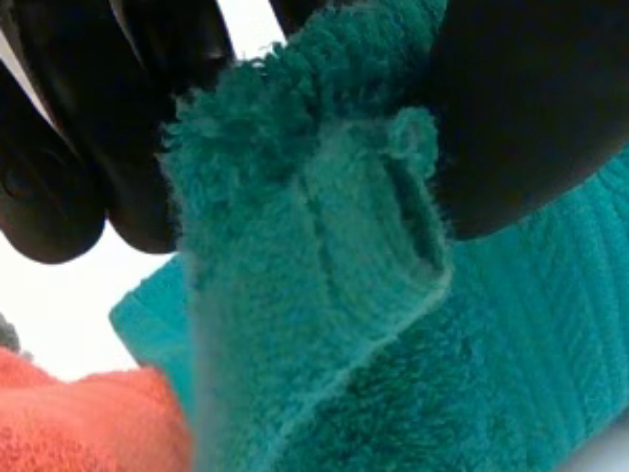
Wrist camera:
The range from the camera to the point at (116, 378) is 26.2 centimetres.
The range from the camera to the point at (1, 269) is 54.2 centimetres.
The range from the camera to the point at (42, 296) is 49.7 centimetres.
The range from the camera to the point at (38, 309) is 48.8 centimetres.
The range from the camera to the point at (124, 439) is 23.8 centimetres.
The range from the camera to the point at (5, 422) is 22.1 centimetres.
